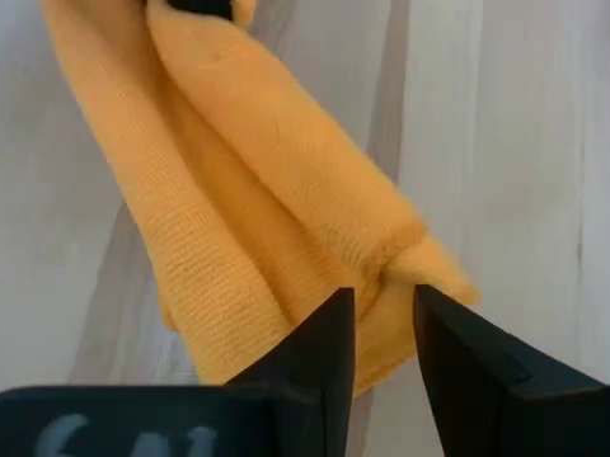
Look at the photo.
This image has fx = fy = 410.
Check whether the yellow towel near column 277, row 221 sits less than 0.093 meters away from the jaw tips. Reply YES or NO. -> YES
